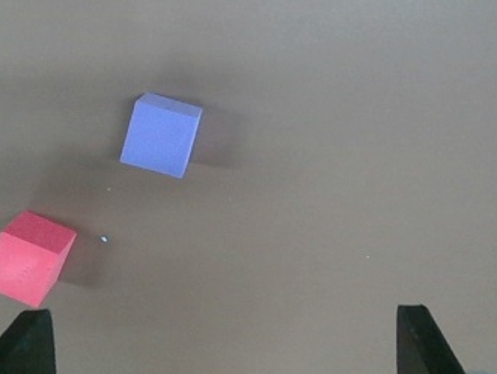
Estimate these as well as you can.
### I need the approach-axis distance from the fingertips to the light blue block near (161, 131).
38.1 cm.

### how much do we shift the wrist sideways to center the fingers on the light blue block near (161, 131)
Left: 8.1 cm.

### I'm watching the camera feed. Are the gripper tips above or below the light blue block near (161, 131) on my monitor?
Below.

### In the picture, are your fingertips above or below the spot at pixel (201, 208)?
Below.

